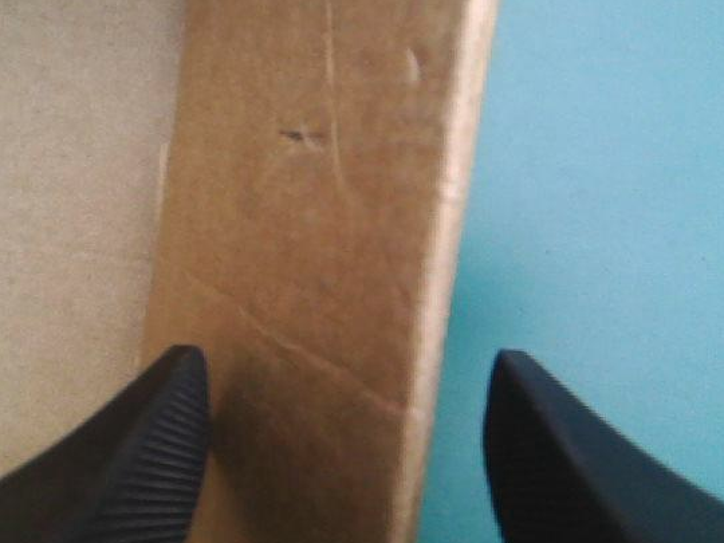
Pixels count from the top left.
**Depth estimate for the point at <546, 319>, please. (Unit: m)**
0.186

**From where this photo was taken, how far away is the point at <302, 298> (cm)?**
10.6

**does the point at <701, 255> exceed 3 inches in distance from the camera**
Yes

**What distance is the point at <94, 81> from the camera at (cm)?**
17.5

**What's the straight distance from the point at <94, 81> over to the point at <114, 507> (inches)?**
5.2

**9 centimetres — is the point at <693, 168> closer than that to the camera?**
No

